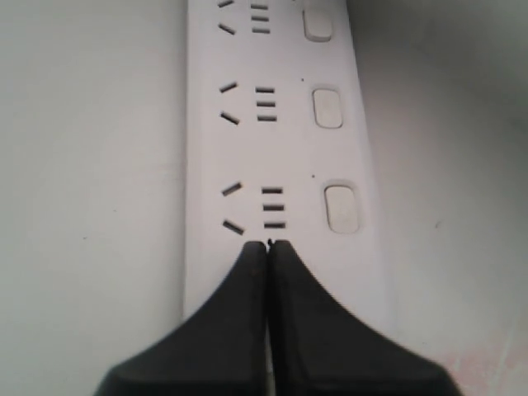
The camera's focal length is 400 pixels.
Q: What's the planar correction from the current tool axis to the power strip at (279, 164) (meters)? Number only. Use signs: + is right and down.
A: 0.004, -0.025
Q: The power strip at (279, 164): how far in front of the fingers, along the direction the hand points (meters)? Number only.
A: 0.040
